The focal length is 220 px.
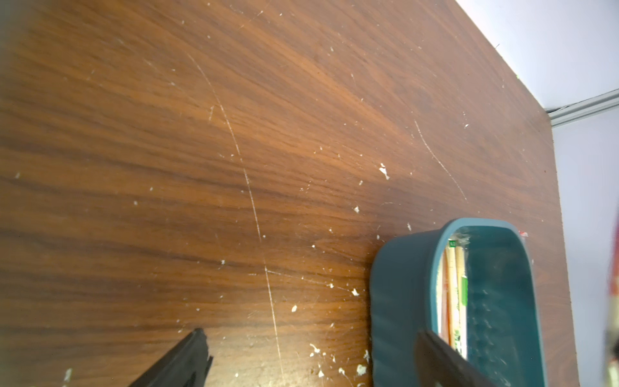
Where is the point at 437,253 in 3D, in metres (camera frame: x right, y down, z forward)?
(0.077, 0.025, 0.132)

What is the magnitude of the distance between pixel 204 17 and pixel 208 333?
0.188m

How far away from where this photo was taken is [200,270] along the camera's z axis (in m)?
0.128

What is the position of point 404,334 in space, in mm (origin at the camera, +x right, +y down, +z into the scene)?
(63, 79, 145)

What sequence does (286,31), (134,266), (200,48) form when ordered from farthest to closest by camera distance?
(286,31) → (200,48) → (134,266)

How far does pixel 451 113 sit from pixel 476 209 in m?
0.132

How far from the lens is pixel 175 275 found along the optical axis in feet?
0.397

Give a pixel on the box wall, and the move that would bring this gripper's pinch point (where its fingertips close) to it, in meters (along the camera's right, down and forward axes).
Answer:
[402,284], offset (0.063, -0.001, 0.054)

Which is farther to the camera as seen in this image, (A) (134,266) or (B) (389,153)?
(B) (389,153)

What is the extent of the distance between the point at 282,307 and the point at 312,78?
0.568 ft

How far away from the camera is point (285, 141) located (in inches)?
6.53

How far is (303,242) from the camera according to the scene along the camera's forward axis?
0.163m

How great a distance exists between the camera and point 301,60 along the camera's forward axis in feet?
0.600

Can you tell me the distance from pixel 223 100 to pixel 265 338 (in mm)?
149

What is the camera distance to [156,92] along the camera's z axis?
0.127m

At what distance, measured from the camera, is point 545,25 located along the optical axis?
0.406 meters

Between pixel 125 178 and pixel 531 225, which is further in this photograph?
pixel 531 225

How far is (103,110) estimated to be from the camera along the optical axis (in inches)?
4.49
